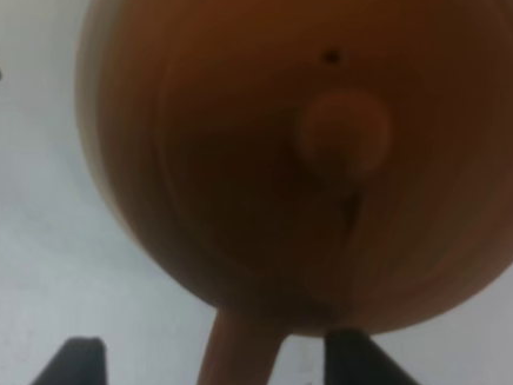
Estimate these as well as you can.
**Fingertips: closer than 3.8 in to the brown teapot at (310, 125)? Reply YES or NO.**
YES.

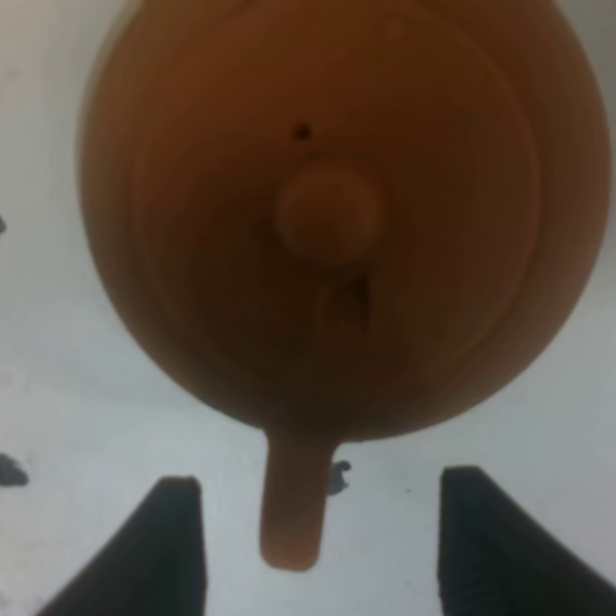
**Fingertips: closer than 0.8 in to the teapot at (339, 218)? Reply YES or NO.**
NO.

